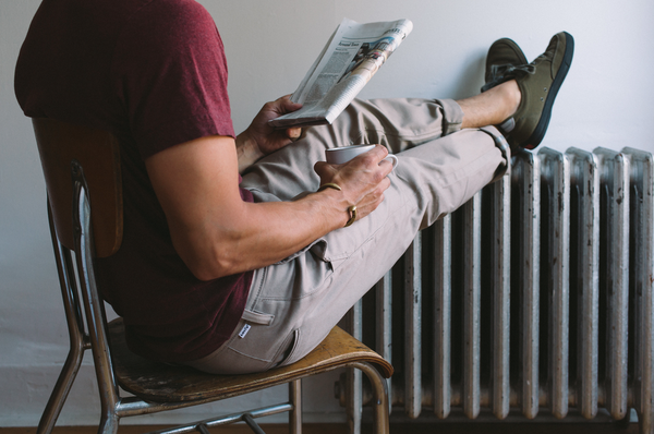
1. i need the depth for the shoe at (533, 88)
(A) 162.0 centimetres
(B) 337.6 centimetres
A
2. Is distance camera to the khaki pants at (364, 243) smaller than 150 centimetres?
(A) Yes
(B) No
A
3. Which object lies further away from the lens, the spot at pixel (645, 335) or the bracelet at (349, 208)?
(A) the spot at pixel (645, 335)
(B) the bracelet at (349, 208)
A
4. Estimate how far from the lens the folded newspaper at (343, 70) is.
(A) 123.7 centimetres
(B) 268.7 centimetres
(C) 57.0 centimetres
A
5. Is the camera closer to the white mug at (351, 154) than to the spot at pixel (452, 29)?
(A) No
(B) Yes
B
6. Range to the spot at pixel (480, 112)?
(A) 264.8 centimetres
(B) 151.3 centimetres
B
